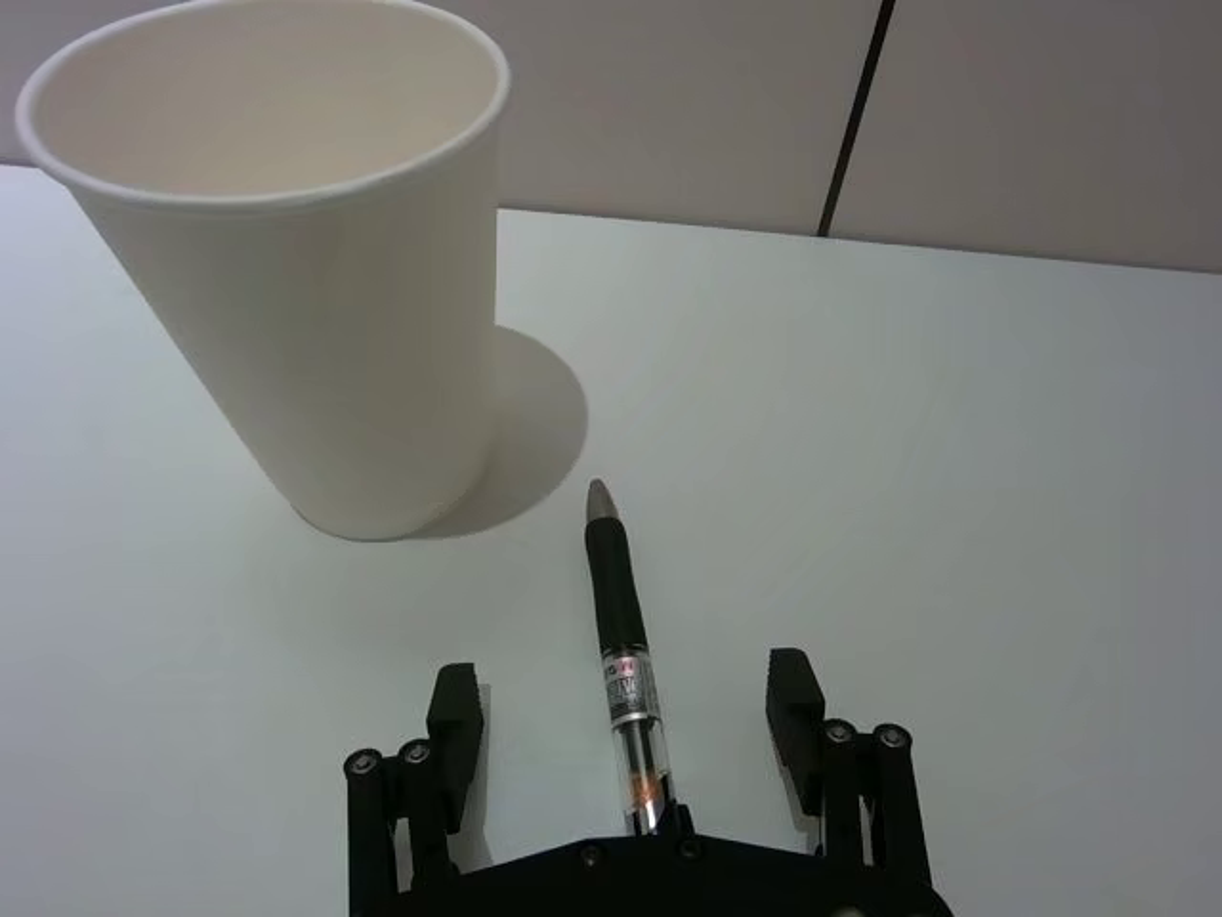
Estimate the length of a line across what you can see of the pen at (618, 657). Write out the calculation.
Real size ≈ 1.1 cm
Edges: (602, 660), (648, 653)
Size in pixels = √((648 - 602)² + (660 - 653)²) = 47 px
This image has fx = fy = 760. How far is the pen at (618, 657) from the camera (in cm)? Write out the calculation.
Depth = focal length × real size / size in pixels = 760 × 1.1 / 47 = 17.8 cm
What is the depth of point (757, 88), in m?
0.273
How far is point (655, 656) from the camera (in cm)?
19.8
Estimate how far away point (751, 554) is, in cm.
21.5
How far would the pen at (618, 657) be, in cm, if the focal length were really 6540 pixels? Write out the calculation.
Depth = focal length × real size / size in pixels = 6540 × 1.1 / 47 = 153.1 cm
